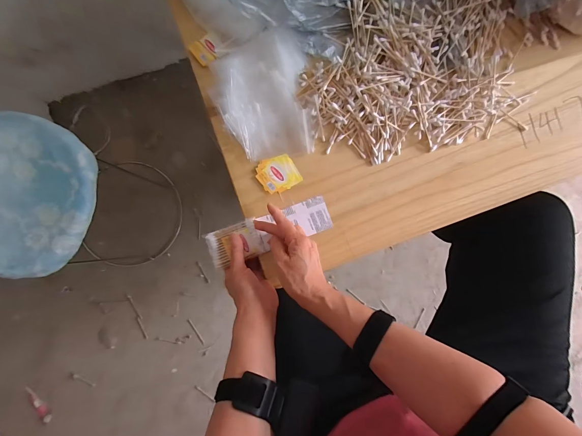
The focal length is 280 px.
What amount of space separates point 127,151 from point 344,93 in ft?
2.396

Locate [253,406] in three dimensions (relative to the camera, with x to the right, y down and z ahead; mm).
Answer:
(-39, 197, 297)

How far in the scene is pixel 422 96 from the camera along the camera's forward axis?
1.446 feet

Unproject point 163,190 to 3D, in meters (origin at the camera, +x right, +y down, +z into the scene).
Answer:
(-0.409, -0.089, 0.911)

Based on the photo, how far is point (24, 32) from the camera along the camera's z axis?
0.760 metres

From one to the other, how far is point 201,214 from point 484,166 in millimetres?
772

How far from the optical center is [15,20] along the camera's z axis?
2.421ft

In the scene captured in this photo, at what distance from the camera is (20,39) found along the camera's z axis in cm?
76.0

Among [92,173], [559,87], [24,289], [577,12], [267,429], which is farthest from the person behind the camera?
[24,289]

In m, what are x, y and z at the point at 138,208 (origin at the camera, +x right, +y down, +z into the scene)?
(-0.482, -0.031, 0.902)

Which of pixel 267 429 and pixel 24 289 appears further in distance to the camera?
pixel 24 289

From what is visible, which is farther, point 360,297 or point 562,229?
point 360,297

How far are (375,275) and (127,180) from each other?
0.836 m

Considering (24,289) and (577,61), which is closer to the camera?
(577,61)

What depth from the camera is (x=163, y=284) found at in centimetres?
90.2

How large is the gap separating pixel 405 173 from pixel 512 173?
165 millimetres

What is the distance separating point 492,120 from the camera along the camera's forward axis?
0.451m

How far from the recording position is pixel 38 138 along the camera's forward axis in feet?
1.696

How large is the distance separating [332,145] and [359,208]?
0.351 ft

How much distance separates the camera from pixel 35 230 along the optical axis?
0.506 m

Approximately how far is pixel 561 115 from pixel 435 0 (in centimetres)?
27.2

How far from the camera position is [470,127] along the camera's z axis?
0.438 metres

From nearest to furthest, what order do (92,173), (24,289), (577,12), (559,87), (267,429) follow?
(267,429) → (577,12) → (559,87) → (92,173) → (24,289)
